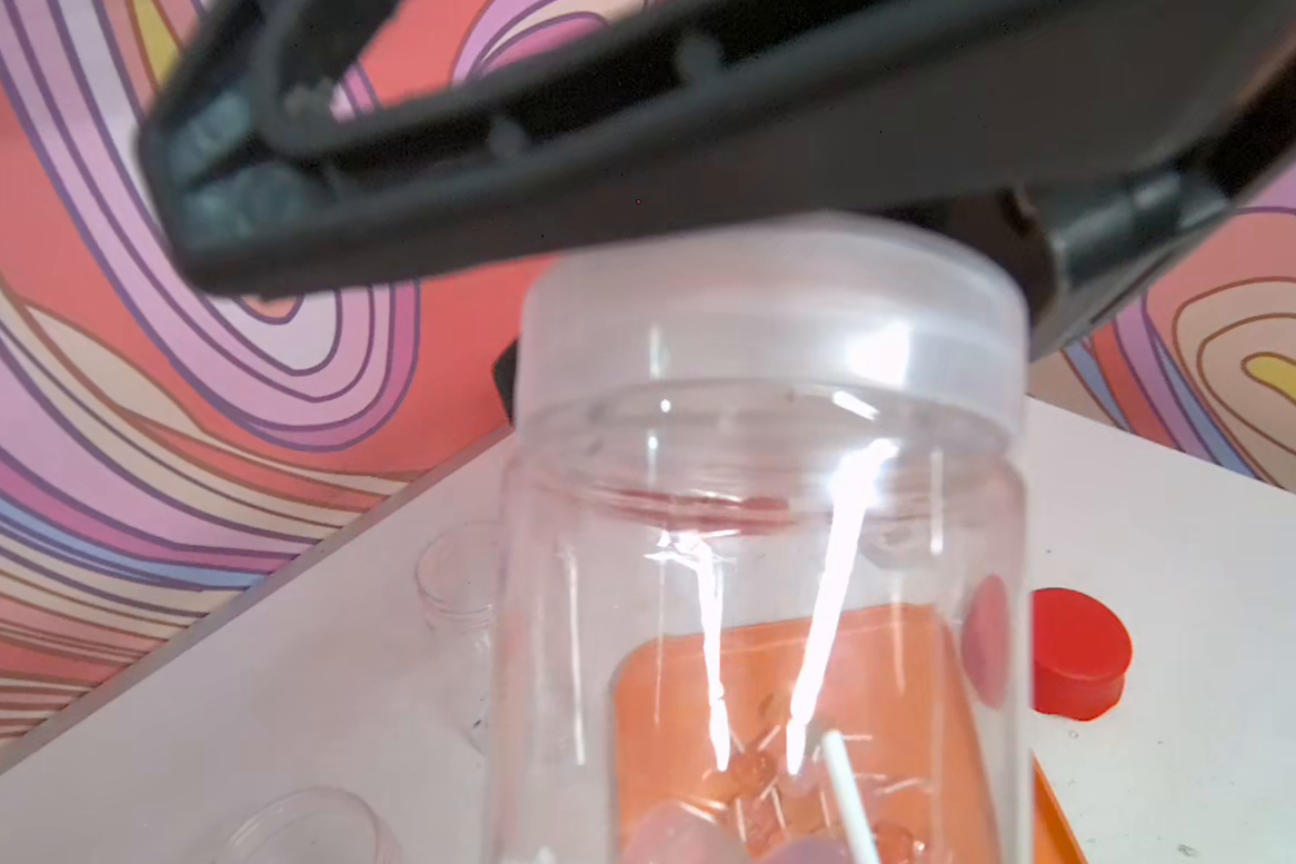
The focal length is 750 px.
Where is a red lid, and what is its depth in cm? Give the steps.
Position in the image: (1084, 646)
Endpoints: (1082, 594), (1082, 720)
Apparent size = 720 - 594 = 126 px
Physical size: about 6.8 cm
Distance = focal length * physical size / apparent size = 750 * 6.8 / 126 = 40.5 cm
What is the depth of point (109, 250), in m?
0.395
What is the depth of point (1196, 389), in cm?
61.0
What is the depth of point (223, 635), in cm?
46.8
